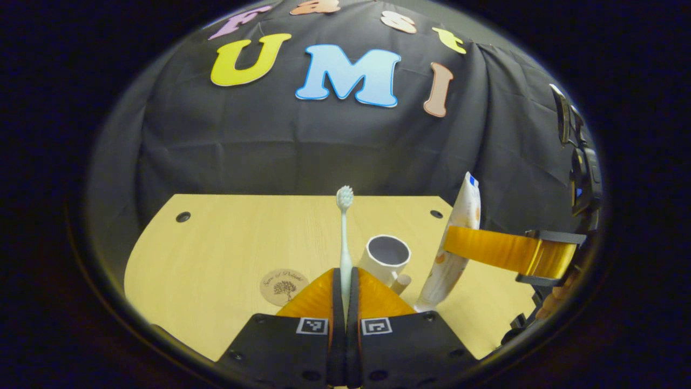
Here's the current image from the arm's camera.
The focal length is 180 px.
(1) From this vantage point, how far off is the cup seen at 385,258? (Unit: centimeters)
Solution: roughly 31.7 centimeters
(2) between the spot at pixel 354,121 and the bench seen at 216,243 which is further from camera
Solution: the spot at pixel 354,121
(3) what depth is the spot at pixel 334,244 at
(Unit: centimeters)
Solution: roughly 43.4 centimeters
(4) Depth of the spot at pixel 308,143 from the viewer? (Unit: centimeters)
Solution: roughly 67.3 centimeters
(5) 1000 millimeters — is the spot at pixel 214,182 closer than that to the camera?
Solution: yes
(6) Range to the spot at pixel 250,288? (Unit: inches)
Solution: roughly 10.5 inches
